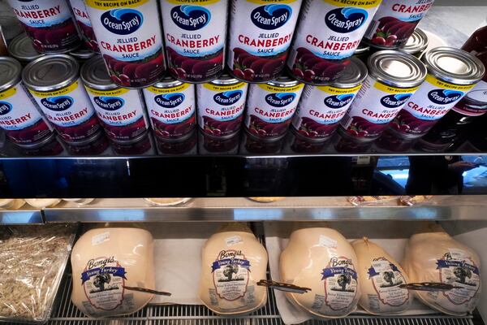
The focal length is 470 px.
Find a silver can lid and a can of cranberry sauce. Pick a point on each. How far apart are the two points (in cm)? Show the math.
Silver can lid: at (454, 65), depth ≈ 53.5 cm
Can of cranberry sauce: at (438, 89), depth ≈ 52.1 cm
Difference across the image ≈ 3.8 cm
Depth difference = 53.5 − 52.1 = 1.4 cm
Distance = √(difference across the image² + depth difference²) = √(3.8² + 1.4²) = 4.0 cm
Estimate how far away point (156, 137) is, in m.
0.559
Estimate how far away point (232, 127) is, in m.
0.560
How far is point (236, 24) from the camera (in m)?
0.469
